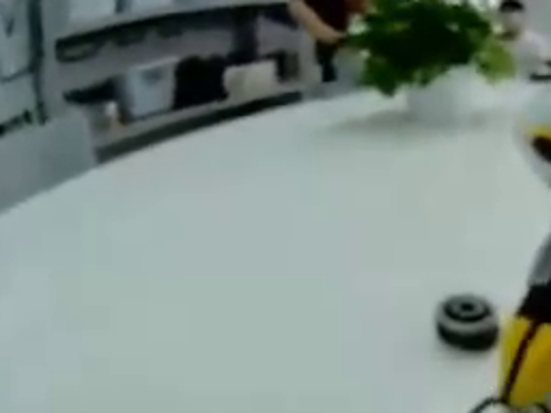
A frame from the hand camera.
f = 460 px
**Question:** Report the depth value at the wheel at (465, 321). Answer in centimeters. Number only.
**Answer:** 26.3

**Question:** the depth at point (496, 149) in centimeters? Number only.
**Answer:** 69.6

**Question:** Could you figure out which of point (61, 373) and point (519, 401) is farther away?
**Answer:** point (61, 373)

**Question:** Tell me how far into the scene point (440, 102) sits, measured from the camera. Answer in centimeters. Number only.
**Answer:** 90.5

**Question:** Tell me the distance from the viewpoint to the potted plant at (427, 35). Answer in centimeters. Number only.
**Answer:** 83.3

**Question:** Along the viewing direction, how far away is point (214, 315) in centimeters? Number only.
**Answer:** 36.5

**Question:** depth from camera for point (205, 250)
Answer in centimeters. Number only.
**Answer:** 49.0

